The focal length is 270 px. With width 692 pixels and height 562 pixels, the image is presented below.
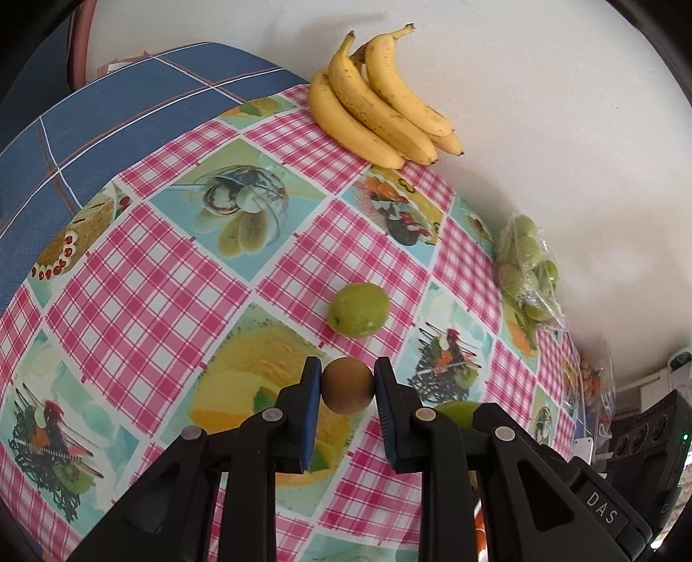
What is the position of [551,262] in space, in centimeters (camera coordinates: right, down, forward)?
(32.1, -5.5, 31.8)

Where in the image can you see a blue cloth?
(108, 116)

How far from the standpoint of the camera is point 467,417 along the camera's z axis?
12.7 cm

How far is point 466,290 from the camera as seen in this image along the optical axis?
28.4cm

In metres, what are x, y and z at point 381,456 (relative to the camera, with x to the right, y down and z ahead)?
(0.028, 0.122, 0.176)

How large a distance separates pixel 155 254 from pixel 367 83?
11.54 inches

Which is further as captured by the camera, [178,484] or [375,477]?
[375,477]

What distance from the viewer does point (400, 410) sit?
0.083m

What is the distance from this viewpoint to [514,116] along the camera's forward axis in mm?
247

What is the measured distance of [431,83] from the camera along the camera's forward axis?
0.267m

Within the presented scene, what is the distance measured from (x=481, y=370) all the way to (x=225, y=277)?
26.3 cm

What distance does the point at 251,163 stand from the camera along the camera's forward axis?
0.215 metres

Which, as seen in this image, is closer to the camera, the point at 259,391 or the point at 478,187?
the point at 259,391

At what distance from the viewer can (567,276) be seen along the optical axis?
372 millimetres

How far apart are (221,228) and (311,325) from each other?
0.333 feet

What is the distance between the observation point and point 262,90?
0.887ft

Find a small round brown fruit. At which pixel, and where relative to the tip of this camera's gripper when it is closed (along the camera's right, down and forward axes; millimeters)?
[347, 390], offset (1, 5, -21)

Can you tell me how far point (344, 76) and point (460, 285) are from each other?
0.918 feet

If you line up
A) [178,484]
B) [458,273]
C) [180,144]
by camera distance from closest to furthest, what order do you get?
1. [178,484]
2. [180,144]
3. [458,273]
